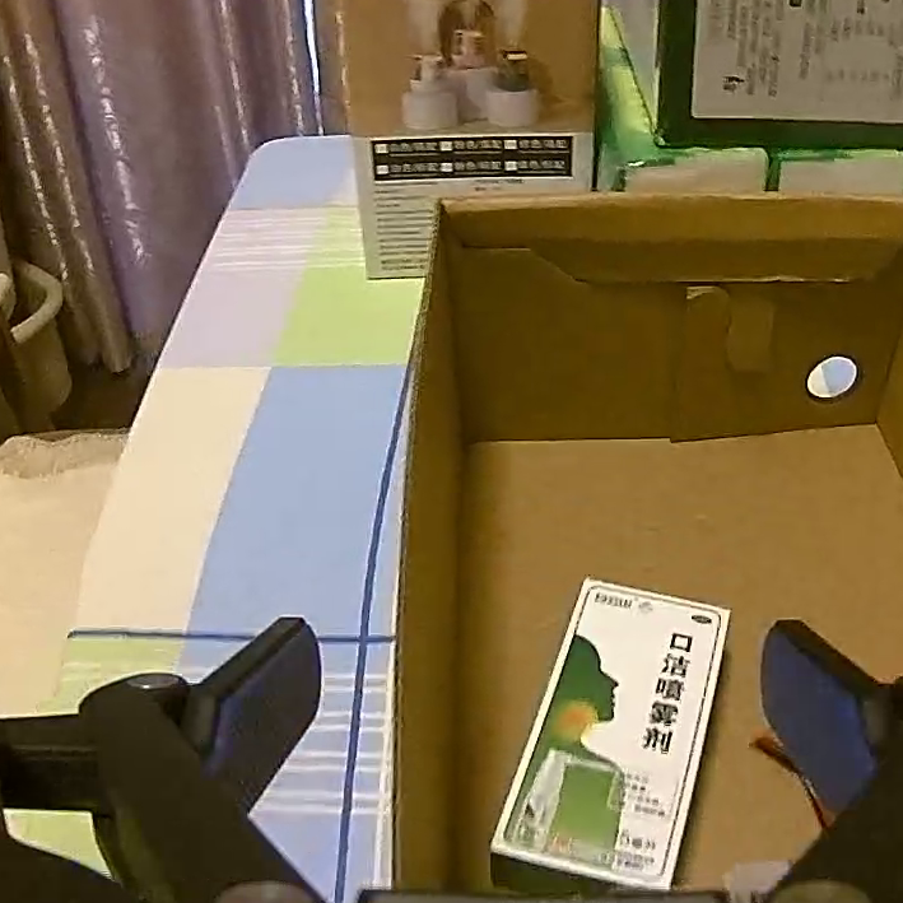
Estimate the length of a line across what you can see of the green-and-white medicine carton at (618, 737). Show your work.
Physical span: about 5.6 cm
Edge pixels: (536, 719), (703, 756)
Span in the image = sqrt((703 - 536)^2 + (756 - 719)^2) = 171 px
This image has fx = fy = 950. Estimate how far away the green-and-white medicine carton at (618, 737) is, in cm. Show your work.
Distance = focal length * physical span / span in the image = 950 * 5.6 / 171 = 31.1 cm
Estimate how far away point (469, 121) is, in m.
0.491
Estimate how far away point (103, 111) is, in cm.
141.8
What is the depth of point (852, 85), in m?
0.454
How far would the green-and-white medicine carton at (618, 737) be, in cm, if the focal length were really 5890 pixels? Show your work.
Distance = focal length * physical span / span in the image = 5890 * 5.6 / 171 = 192.9 cm
